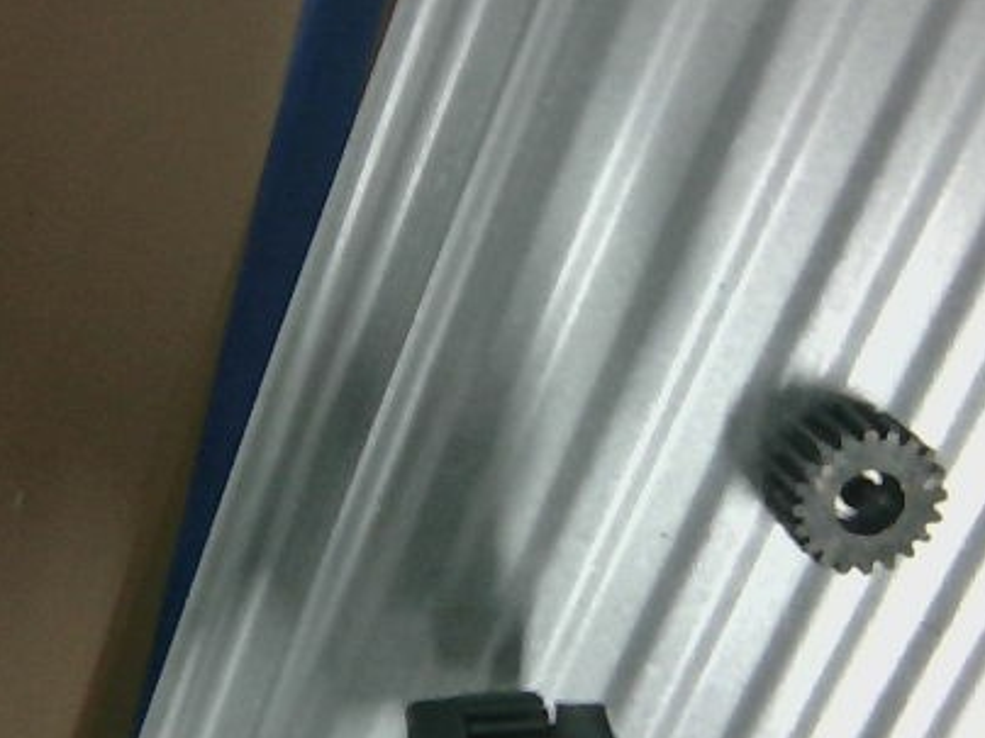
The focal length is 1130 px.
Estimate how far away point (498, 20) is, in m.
0.14
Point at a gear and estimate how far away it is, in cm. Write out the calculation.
Position in the image: (854, 488)
Edges: (783, 425), (917, 542)
Size in pixels = √((917 - 783)² + (542 - 425)²) = 178 px
True size ≈ 2.3 cm
Distance = focal length · true size / size in pixels = 1130 · 2.3 / 178 = 14.6 cm
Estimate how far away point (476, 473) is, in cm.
15.7
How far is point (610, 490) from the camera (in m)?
0.16
